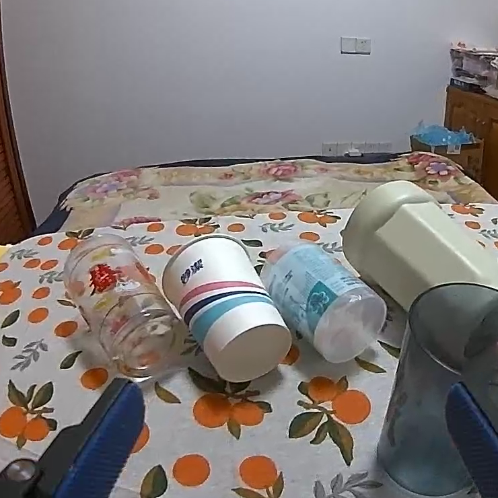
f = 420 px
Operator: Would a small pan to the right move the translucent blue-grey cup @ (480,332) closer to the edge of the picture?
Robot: No
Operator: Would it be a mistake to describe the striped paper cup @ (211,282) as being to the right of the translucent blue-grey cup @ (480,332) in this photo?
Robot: Yes
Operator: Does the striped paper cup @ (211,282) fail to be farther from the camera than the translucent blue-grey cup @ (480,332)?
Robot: No
